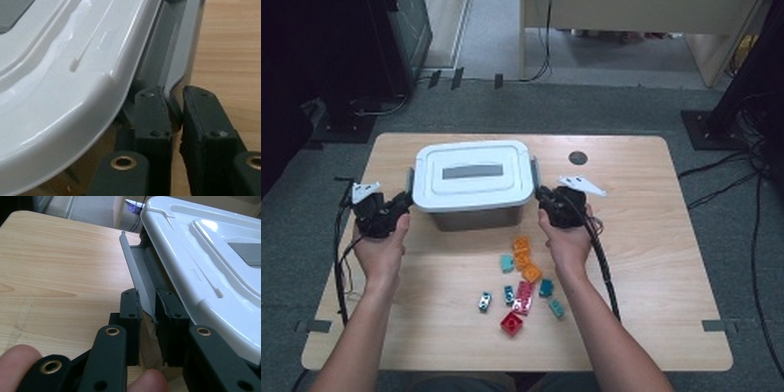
I'd like the distance from the camera to the point at (250, 84).
Options: 24.4 centimetres | 99.2 centimetres | 12.1 centimetres | 49.2 centimetres
24.4 centimetres
How far away does the point at (216, 73) sit from the point where this was shot?
Options: 26.5 centimetres | 41.8 centimetres
26.5 centimetres
Which is at a greater distance from the camera, the point at (238, 6) or the point at (245, 71)?
Options: the point at (245, 71) | the point at (238, 6)
the point at (238, 6)
Is the point at (151, 151) out past 20 centimetres from the camera?
Options: No | Yes
No
how far away is the point at (218, 83) from the camera in this shot
Options: 55.4 centimetres | 119.9 centimetres | 25.6 centimetres
25.6 centimetres
